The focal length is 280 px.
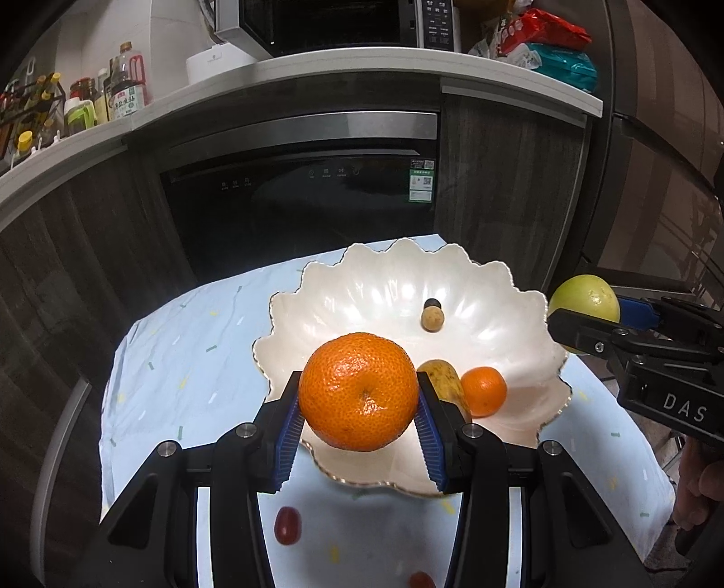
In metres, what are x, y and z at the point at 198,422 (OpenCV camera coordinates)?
(-0.158, 0.114, 0.225)

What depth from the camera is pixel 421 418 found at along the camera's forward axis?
96mm

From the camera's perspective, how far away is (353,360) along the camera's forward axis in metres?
0.093

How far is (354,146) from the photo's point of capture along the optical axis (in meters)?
0.426

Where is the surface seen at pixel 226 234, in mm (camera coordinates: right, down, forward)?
(-296, -164, 560)

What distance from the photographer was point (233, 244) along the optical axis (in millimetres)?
577

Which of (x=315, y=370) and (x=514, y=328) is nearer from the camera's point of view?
(x=315, y=370)

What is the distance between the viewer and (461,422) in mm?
81

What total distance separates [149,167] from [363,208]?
1.637 feet

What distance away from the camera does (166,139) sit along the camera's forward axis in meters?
0.394

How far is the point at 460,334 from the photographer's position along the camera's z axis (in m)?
0.296

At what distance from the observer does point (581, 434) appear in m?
0.187

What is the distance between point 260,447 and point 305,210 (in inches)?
20.01

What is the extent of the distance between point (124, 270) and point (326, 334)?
0.494 meters

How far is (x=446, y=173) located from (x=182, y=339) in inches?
19.76

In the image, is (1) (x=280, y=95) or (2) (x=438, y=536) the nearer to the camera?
(2) (x=438, y=536)

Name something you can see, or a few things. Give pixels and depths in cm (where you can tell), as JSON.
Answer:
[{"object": "pale blue cloth", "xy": [180, 362], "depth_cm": 28.0}, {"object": "small tan round fruit", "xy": [432, 316], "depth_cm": 29.1}, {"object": "white scalloped bowl", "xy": [385, 290], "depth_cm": 32.9}, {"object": "microwave", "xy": [335, 22]}, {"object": "brownish oblong fruit", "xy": [443, 377], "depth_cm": 20.2}]

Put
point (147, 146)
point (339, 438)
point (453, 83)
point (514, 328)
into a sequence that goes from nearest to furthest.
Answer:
point (339, 438) < point (514, 328) < point (453, 83) < point (147, 146)
